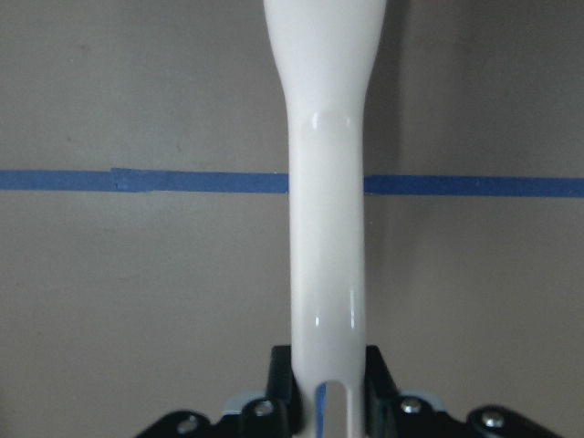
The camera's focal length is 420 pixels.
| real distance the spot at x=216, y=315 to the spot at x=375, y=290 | 0.085 m |
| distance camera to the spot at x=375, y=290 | 0.222 m |
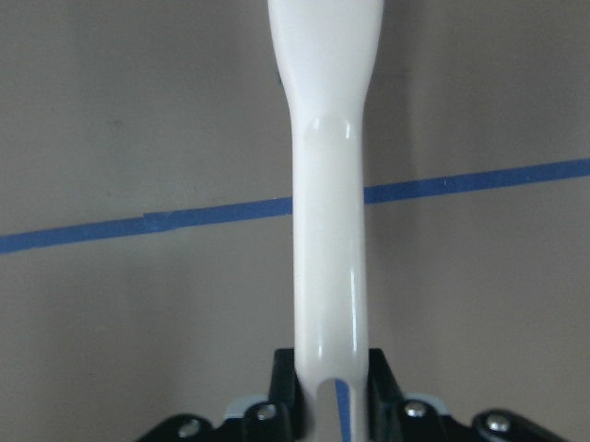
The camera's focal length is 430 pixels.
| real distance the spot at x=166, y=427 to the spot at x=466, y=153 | 0.204 m |
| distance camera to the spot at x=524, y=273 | 0.250 m |
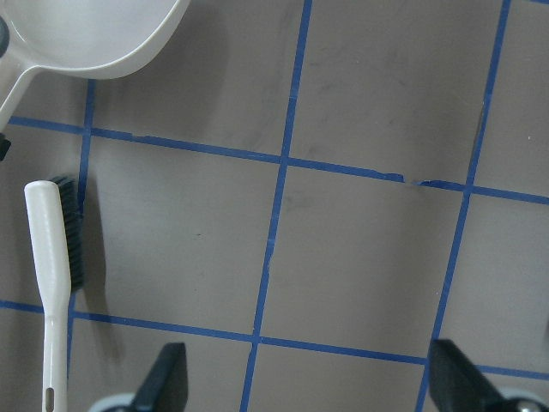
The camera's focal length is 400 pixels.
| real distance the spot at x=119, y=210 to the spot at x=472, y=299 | 0.472 m |
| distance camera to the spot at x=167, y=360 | 0.129 m |
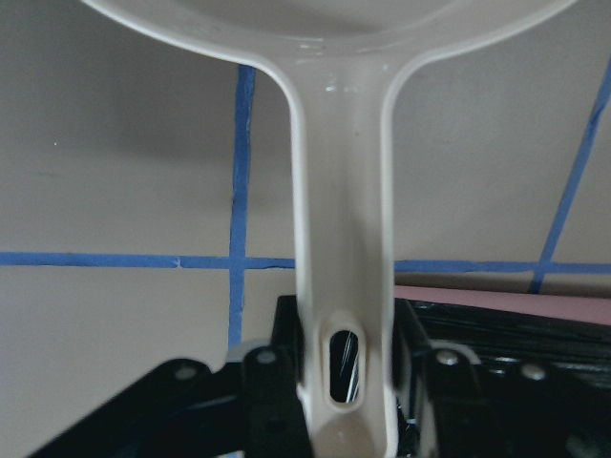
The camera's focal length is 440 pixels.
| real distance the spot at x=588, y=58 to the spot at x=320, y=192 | 0.239 m |
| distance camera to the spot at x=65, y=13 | 0.234 m |
